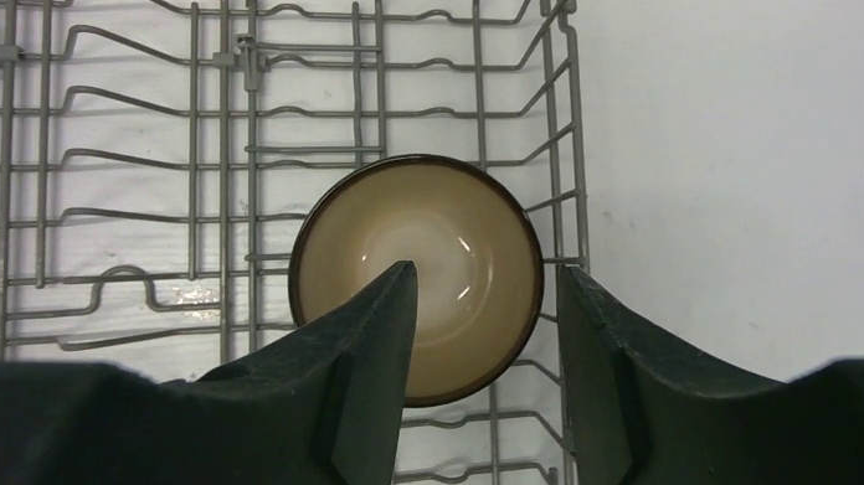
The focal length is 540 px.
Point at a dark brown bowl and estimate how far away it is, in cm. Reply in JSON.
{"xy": [458, 246], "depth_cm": 29.2}
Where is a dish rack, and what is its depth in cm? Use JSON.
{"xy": [222, 97], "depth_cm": 29.2}
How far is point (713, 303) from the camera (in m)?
0.34
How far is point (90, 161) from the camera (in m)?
0.28
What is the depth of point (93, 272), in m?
0.27
